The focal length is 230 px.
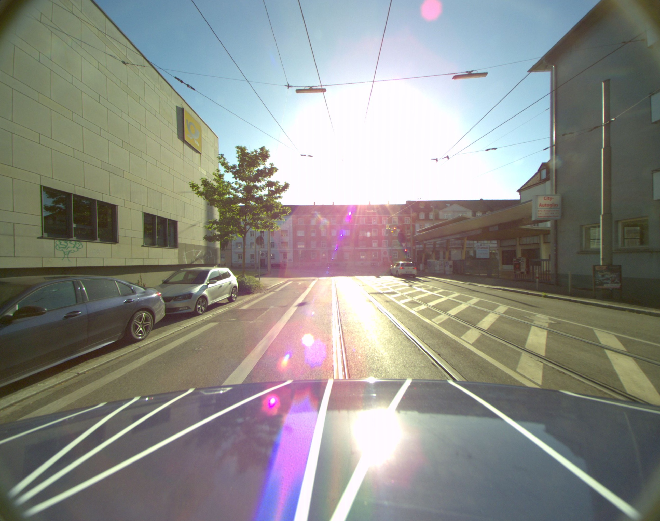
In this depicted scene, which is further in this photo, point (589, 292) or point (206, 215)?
point (206, 215)

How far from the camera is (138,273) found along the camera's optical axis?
36.5 feet

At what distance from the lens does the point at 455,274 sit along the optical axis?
2298 centimetres

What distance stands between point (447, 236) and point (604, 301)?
18.2 meters

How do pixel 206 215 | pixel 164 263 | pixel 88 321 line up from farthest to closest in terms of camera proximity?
pixel 206 215, pixel 164 263, pixel 88 321

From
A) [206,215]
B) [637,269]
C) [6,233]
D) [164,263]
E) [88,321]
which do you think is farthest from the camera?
[206,215]

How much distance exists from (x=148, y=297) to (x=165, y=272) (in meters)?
9.16

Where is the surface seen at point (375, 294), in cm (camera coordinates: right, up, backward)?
(213, -148, -1107)

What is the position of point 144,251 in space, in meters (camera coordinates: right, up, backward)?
(-9.16, 0.58, -11.38)

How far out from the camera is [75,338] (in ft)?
11.8

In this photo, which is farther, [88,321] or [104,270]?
[104,270]

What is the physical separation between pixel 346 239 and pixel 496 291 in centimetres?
5602

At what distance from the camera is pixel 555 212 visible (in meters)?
12.1

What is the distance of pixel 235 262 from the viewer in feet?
224

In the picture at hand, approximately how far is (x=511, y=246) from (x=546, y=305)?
1089 inches

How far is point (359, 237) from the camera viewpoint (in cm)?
6779

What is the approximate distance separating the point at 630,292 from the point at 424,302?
8622mm

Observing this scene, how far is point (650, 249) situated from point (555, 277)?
397 centimetres

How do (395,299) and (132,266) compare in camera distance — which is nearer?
(395,299)

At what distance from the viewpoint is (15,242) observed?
6.73 metres

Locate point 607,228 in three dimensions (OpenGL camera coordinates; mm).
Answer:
(10095, 1261, -8469)

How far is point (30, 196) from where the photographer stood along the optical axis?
279 inches

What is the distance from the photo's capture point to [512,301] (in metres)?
9.30
